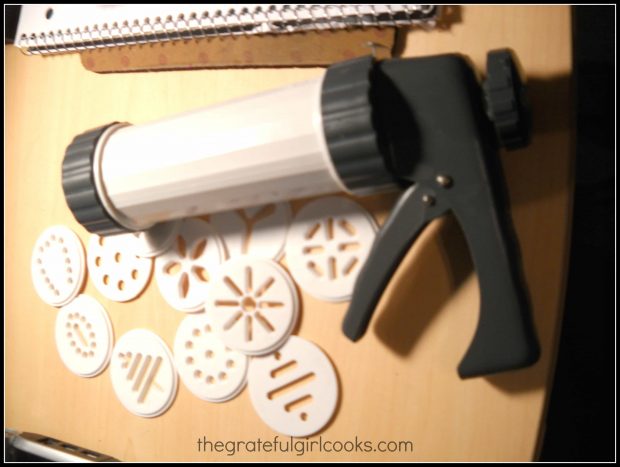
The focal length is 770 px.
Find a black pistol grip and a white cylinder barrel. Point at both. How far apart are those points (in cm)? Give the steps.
Black pistol grip: pixel (463, 186), depth ≈ 38.0 cm
White cylinder barrel: pixel (219, 158), depth ≈ 40.4 cm
Offset across the image ≈ 12.5 cm
Depth offset = 40.4 - 38.0 = 2.4 cm
Straight-line distance = sqrt(offset across the image^2 + depth offset^2) = sqrt(12.5^2 + 2.4^2) = 12.7 cm
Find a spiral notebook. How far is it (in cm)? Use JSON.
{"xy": [213, 34], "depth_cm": 46.6}
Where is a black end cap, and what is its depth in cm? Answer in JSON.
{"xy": [86, 185], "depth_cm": 44.0}
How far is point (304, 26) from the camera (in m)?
0.443
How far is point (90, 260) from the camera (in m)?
0.513
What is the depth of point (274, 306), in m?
0.456
